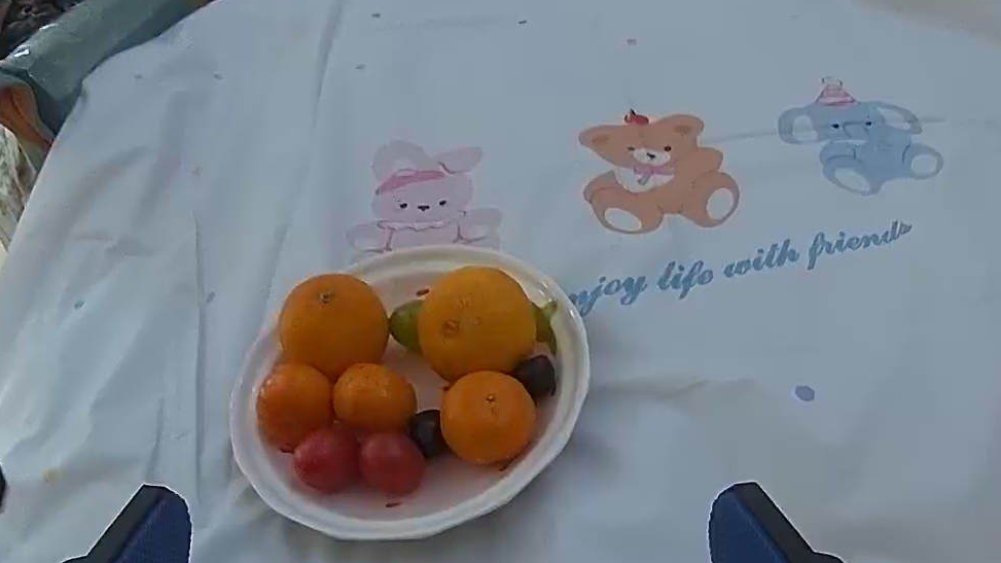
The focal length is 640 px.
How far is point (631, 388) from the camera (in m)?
0.308
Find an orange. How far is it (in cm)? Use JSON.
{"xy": [488, 417], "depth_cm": 28.8}
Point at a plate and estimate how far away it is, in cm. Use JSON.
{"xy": [460, 491], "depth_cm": 29.5}
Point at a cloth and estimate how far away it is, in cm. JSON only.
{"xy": [968, 301], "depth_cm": 26.5}
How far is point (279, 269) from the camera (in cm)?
43.7
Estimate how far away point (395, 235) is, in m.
0.444
